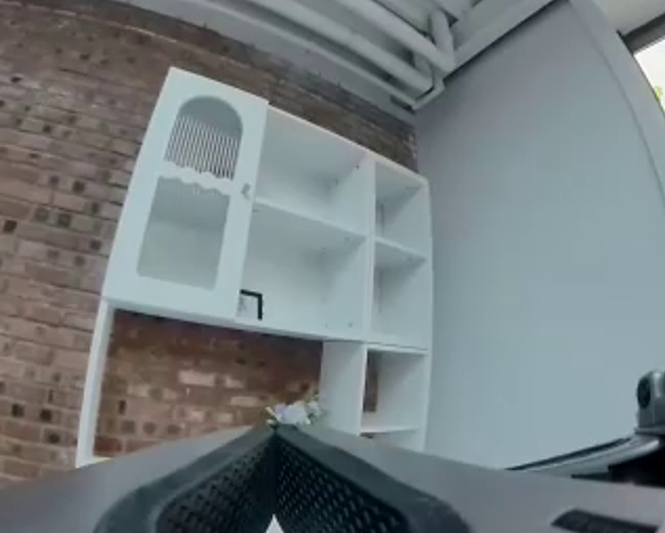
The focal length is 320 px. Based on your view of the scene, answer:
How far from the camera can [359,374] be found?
35.14 inches

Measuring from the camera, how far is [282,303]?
1.030 meters

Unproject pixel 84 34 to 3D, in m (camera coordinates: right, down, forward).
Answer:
(-0.925, -0.935, 0.831)

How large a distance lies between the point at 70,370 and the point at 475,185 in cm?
172.0

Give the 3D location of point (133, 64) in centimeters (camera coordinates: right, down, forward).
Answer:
(-73.4, -79.7, 93.6)

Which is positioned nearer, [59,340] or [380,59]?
[59,340]

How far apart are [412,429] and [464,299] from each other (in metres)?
0.634

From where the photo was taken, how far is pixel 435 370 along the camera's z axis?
1403 millimetres

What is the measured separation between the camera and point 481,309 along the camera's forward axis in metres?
1.295

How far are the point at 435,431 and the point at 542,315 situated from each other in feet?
2.157

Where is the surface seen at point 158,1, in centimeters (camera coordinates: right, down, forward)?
(-70.3, -117.9, 99.6)

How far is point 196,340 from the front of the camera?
904 mm

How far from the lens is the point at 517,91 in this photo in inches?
51.11

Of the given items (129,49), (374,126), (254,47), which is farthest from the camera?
(374,126)

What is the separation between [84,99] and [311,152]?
2.740 ft

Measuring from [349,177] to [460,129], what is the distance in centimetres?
81.6

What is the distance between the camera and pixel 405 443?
1003mm

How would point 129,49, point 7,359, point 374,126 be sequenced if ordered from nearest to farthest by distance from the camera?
point 7,359
point 129,49
point 374,126

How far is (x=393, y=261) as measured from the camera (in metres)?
1.191

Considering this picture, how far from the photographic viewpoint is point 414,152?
179.8cm

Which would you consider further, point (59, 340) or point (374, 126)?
point (374, 126)

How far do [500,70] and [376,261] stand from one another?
1177mm

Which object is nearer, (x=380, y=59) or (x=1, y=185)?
(x=1, y=185)
